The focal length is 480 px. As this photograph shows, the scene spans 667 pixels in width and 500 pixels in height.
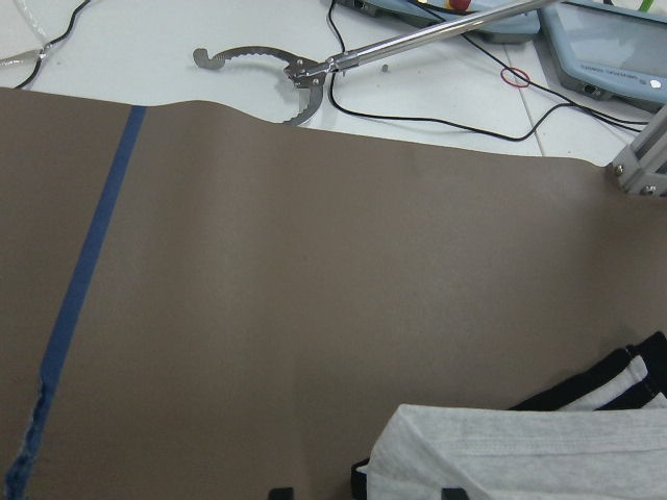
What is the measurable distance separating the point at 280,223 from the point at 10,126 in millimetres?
189

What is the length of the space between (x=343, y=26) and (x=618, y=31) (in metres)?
0.41

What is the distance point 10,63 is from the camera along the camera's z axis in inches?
19.75

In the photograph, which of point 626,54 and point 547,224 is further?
point 626,54

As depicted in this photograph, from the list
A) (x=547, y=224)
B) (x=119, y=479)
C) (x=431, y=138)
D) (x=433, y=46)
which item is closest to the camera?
(x=119, y=479)

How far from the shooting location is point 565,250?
1.104ft

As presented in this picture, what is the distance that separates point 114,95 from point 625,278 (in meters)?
0.49

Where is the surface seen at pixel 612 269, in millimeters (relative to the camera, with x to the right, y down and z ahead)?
(192, 11, 334)

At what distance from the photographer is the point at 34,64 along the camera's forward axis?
1.669 ft

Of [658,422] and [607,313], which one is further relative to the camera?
[607,313]

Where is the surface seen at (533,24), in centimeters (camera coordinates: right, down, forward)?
(27.8, -31.9, 67.5)

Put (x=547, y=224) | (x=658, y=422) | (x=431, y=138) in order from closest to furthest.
(x=658, y=422)
(x=547, y=224)
(x=431, y=138)

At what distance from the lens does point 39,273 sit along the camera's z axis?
0.26 metres

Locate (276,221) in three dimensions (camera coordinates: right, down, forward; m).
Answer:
(-0.036, -0.020, 0.308)

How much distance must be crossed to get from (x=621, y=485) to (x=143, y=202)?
1.002 ft

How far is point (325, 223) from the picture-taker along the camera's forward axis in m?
0.31

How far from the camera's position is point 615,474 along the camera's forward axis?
0.24 metres

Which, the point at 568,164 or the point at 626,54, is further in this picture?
the point at 626,54

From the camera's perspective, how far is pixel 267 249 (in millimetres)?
295

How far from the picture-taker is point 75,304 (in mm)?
253

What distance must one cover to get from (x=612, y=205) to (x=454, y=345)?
0.19 m

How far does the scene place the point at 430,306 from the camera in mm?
291
